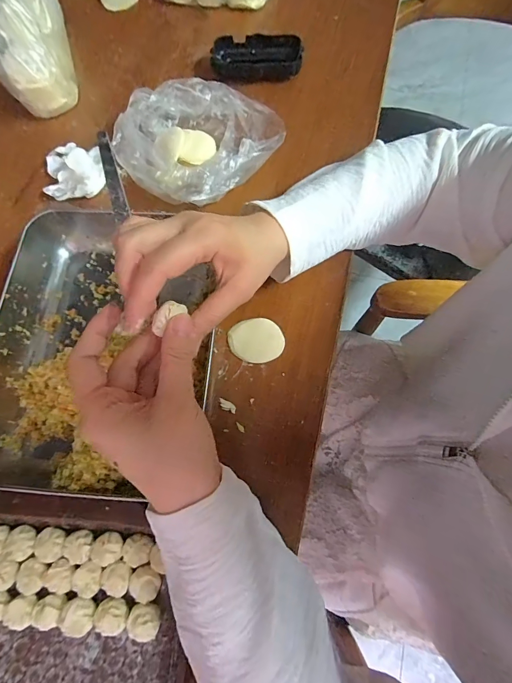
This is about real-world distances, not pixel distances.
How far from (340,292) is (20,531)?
0.353 meters

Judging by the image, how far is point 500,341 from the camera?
30.3 cm

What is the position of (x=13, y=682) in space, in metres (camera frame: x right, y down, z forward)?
(-0.183, 0.258, 0.269)

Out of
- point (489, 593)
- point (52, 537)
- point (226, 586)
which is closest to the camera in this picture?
point (226, 586)

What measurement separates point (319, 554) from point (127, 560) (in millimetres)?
342

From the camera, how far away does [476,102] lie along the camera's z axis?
168.2cm

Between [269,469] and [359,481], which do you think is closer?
[269,469]

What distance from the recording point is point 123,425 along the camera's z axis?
209mm

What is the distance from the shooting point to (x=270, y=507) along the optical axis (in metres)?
0.294

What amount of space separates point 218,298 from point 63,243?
22.0cm

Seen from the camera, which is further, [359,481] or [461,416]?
[359,481]

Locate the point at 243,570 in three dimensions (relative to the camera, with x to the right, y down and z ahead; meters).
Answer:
(-0.007, 0.137, 0.213)

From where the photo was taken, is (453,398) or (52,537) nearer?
(52,537)

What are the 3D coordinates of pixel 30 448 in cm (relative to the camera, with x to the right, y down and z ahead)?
(-20.6, 9.8, 32.5)

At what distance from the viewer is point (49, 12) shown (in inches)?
16.13

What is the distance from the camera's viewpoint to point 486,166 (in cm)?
32.2

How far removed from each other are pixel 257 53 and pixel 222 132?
0.127 m

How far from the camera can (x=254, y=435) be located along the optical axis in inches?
12.50

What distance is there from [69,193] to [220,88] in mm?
211

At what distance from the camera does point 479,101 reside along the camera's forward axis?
1681 millimetres

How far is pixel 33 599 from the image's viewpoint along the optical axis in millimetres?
276

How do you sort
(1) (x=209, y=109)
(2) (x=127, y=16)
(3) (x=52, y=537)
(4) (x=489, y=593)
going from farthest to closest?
(2) (x=127, y=16), (1) (x=209, y=109), (3) (x=52, y=537), (4) (x=489, y=593)

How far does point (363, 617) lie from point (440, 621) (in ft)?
0.833
